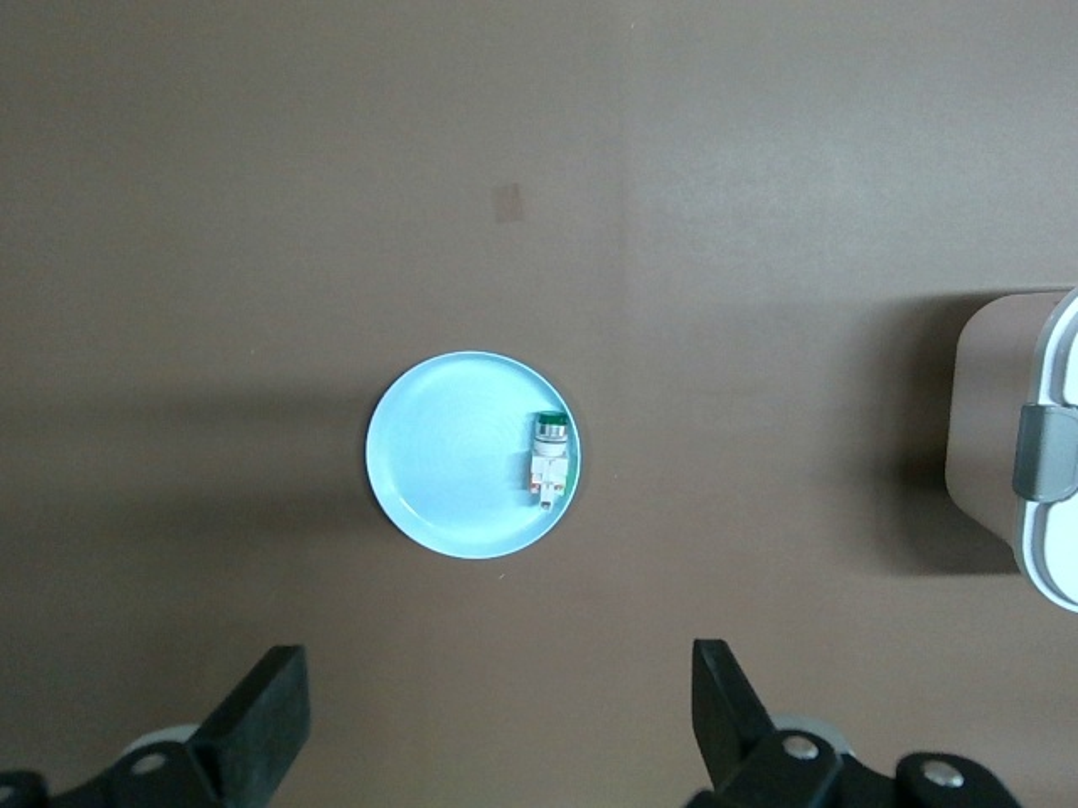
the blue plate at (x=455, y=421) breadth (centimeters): 18.6
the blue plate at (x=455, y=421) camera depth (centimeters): 57.2
